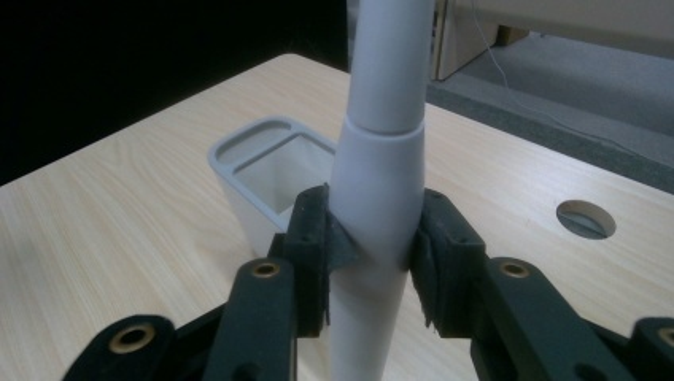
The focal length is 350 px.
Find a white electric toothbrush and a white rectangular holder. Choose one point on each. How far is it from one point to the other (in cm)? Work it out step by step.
White electric toothbrush: at (380, 173), depth ≈ 8.0 cm
White rectangular holder: at (266, 170), depth ≈ 27.9 cm
Offset across the image ≈ 6.7 cm
Depth offset = 27.9 − 8.0 = 19.9 cm
Total distance = √(offset across the image² + depth offset²) = √(6.7² + 19.9²) = 21.0 cm
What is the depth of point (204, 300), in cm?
30.1
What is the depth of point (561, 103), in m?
1.598
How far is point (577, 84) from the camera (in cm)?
170.0
